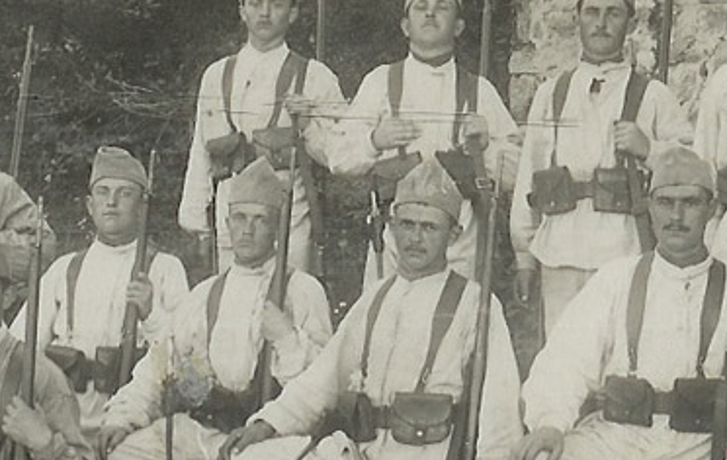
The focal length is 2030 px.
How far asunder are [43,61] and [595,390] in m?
2.36

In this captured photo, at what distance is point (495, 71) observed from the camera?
7486 mm

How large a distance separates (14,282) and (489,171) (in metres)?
1.77

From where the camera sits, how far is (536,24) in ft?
24.7

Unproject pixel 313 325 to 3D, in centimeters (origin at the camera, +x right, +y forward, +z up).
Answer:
(-18, 730, -34)

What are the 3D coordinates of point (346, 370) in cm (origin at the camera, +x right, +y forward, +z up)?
(-6, 724, -50)

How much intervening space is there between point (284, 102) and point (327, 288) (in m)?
0.71

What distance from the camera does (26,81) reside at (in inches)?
295

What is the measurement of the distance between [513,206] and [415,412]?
85 cm

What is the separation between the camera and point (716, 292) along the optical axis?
703 centimetres

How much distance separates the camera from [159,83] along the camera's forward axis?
7.54m

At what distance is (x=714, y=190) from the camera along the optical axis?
7164mm

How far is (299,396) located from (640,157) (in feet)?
4.90

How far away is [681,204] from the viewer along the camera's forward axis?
280 inches

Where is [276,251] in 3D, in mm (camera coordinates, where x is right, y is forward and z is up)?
(-315, 7358, -78)

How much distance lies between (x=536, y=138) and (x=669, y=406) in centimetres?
112

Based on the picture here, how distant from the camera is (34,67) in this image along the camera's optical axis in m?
7.52

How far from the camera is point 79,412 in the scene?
7.33m
